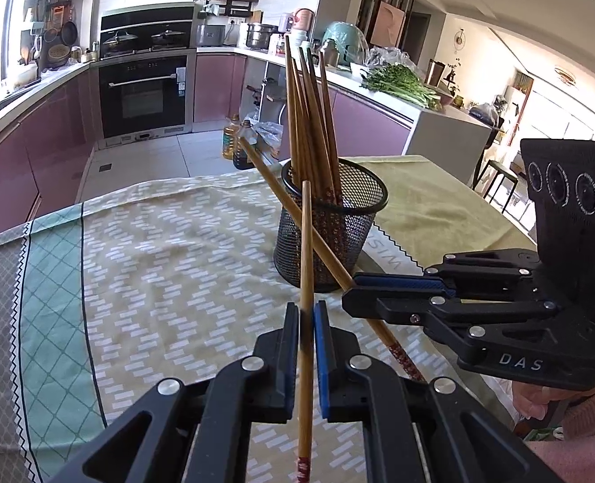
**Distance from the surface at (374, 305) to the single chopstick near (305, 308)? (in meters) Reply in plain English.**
In the real scene, the single chopstick near (305, 308) and the surface at (374, 305) are separated by 0.040 meters, point to point.

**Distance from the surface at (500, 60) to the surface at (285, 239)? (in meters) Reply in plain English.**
In the real scene, the surface at (285, 239) and the surface at (500, 60) are separated by 6.890 meters, point to point.

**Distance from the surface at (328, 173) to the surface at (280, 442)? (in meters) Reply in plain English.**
In the real scene, the surface at (280, 442) and the surface at (328, 173) are separated by 0.217 meters, point to point.

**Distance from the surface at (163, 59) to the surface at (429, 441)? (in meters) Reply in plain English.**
In the real scene, the surface at (429, 441) and the surface at (163, 59) are separated by 2.436 meters, point to point.

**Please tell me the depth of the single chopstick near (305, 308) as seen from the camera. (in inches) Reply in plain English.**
In camera coordinates, the single chopstick near (305, 308) has a depth of 4.6 inches.

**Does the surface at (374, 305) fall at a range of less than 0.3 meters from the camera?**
Yep.

